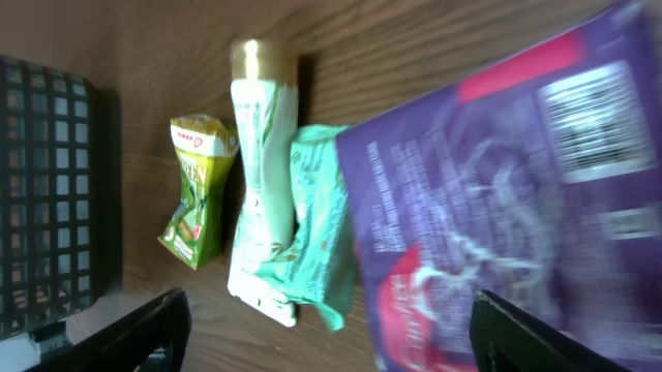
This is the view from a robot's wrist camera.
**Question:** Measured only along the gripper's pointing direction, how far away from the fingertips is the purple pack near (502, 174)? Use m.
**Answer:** 0.036 m

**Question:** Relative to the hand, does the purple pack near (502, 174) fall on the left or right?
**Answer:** right

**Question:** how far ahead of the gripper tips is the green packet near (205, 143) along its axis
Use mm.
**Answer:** 189 mm

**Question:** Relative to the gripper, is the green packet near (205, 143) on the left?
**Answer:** yes

